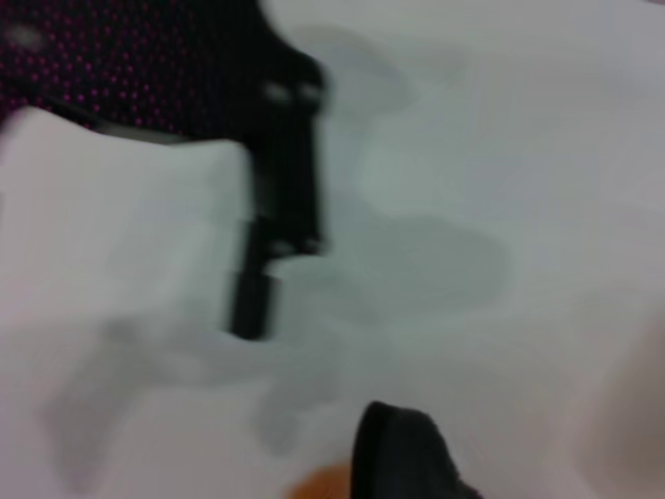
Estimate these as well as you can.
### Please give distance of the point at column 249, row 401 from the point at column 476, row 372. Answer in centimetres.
About 10.3 centimeters, straight-line.

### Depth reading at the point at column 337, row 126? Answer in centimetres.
About 38.3 centimeters.

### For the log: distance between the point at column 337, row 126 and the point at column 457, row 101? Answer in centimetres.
That's roughly 9.6 centimeters.

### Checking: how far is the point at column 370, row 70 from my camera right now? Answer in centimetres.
The point at column 370, row 70 sits about 43.0 centimeters away.

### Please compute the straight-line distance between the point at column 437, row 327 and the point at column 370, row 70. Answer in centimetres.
I'd say 20.9 centimeters.

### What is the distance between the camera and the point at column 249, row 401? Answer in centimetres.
I'd say 25.3 centimeters.

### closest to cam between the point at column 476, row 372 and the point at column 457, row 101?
That would be the point at column 476, row 372.

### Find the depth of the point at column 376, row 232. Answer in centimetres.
I'd say 33.0 centimeters.

